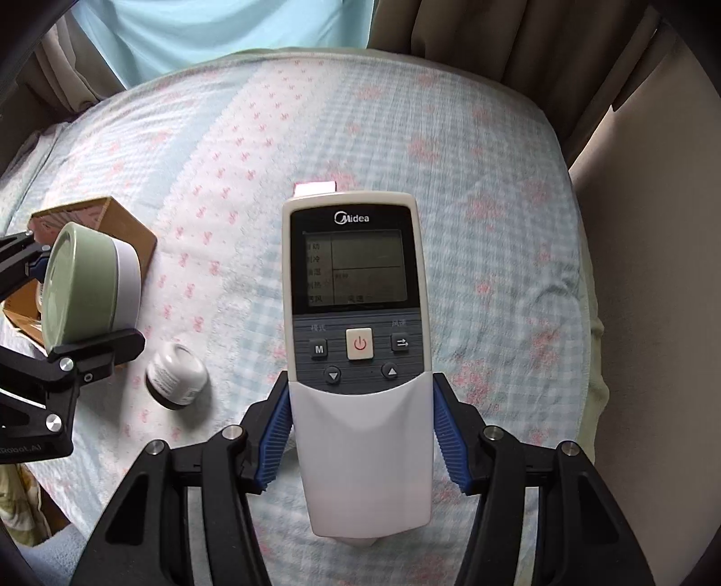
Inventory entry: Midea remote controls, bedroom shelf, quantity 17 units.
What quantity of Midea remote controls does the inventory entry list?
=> 17 units
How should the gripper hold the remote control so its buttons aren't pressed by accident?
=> Hold it by the sides of its plain lower half, keeping the fingers off the buttons.
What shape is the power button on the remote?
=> The power button is roughly square.
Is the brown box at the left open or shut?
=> Open
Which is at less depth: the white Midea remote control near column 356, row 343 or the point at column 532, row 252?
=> The white Midea remote control near column 356, row 343.
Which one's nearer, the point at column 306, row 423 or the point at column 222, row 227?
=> The point at column 306, row 423.
